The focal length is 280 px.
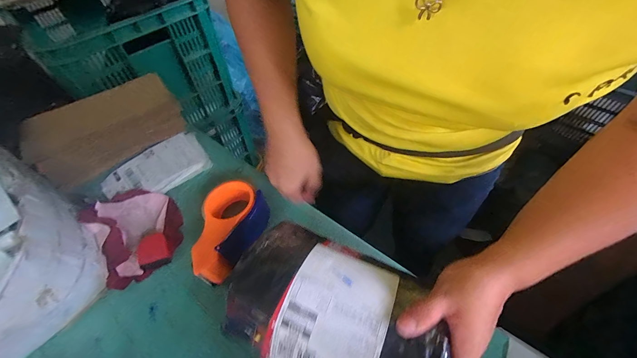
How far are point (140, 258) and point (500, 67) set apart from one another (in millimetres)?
497

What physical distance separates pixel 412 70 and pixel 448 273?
196 millimetres

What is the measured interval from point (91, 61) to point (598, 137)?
2.575 ft

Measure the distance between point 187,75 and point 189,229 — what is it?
16.51 inches

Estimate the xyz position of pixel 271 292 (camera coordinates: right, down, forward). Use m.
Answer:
(-0.048, 0.116, 0.281)

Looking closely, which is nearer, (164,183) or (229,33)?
(164,183)

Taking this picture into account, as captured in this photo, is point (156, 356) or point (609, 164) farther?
point (156, 356)

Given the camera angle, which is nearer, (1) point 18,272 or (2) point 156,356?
(1) point 18,272

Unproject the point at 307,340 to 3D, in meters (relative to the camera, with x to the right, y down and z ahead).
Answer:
(-0.010, 0.151, 0.259)

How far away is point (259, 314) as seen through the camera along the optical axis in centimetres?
27.4

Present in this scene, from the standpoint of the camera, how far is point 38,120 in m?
0.504

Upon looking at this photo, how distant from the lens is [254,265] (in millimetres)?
297

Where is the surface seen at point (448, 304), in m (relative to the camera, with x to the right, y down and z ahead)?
(0.118, 0.114, 0.250)

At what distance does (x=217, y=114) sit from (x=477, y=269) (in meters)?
0.767

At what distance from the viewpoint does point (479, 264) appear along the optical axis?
0.891 feet

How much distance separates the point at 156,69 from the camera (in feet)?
2.044

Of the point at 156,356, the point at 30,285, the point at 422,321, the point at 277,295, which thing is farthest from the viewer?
the point at 156,356

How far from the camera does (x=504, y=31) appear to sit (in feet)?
0.512

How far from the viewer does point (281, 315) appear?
0.888 feet

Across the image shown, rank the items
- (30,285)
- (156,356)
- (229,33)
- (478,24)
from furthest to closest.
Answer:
(229,33) > (156,356) > (30,285) > (478,24)

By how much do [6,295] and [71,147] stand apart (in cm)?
30.1

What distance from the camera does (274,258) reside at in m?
0.304

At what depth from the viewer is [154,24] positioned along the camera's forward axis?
22.48 inches
